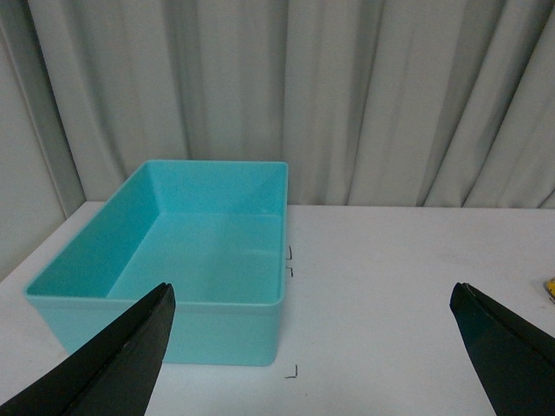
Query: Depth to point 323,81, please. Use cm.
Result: 48.5 centimetres.
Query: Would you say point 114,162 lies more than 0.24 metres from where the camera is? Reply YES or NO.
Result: YES.
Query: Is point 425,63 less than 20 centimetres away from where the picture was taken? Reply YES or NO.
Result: NO.
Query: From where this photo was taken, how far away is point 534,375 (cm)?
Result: 7.3 centimetres.
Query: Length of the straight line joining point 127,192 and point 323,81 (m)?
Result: 0.326 metres.
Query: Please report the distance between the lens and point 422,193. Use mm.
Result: 603 millimetres.
